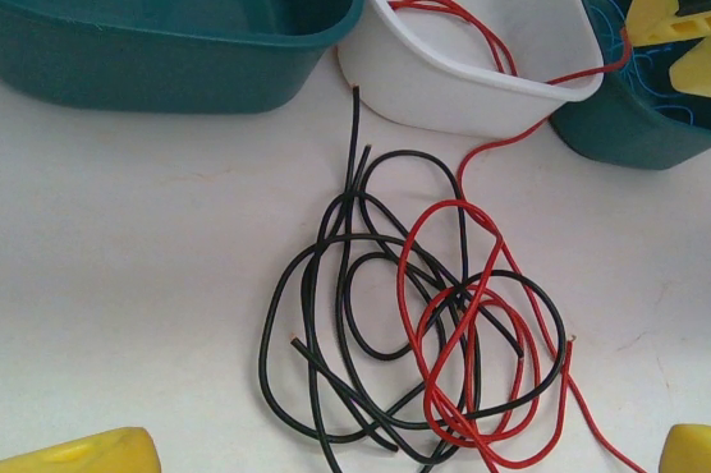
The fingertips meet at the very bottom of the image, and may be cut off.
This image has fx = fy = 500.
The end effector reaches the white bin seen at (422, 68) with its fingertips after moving 8 millimetres right, 53 millimetres up and 193 millimetres forward.
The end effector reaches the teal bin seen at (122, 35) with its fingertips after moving 96 millimetres left, 69 millimetres up and 114 millimetres forward.
